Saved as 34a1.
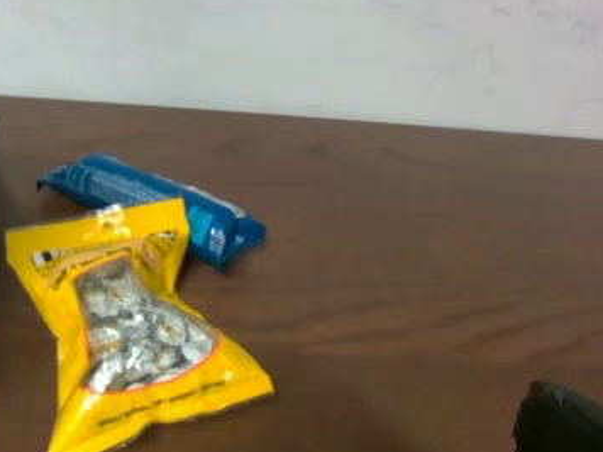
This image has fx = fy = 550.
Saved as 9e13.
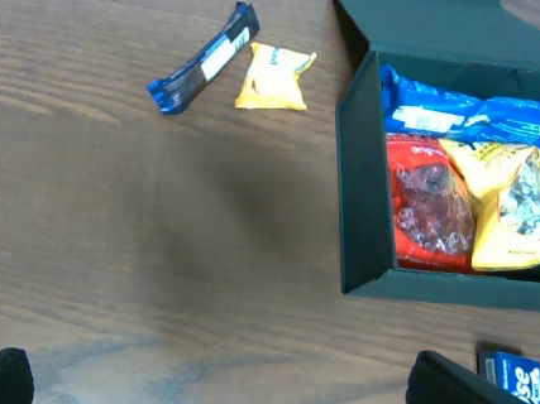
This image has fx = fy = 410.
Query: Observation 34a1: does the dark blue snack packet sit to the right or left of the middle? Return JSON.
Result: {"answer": "left"}
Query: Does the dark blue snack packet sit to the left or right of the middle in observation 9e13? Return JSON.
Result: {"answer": "left"}
